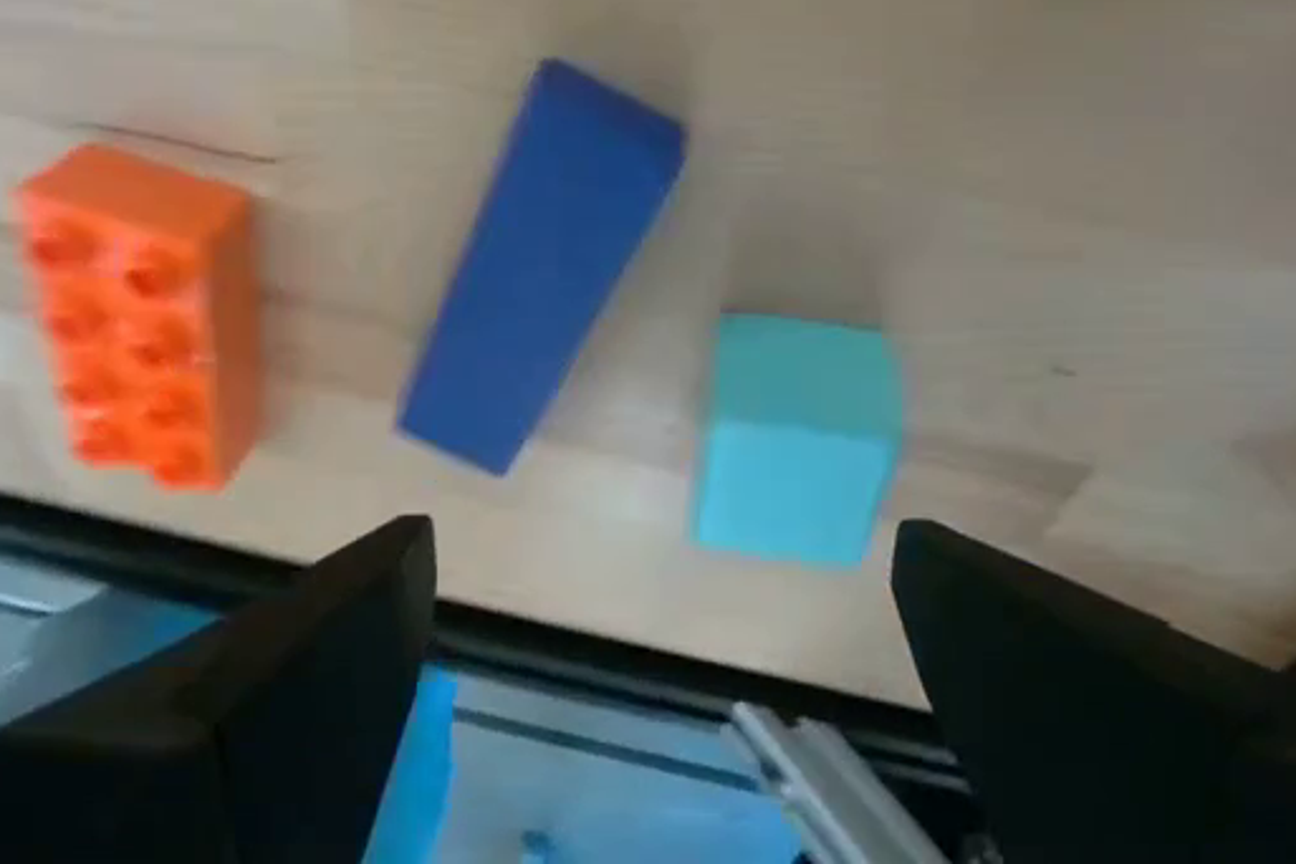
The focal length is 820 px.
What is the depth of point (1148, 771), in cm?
6.4
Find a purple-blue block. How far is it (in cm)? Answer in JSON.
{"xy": [589, 165], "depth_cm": 11.7}
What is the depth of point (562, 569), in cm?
19.9
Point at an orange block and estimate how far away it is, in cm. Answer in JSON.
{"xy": [135, 228], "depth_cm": 12.9}
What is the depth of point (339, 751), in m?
0.075
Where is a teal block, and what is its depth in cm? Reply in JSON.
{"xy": [804, 425], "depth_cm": 12.1}
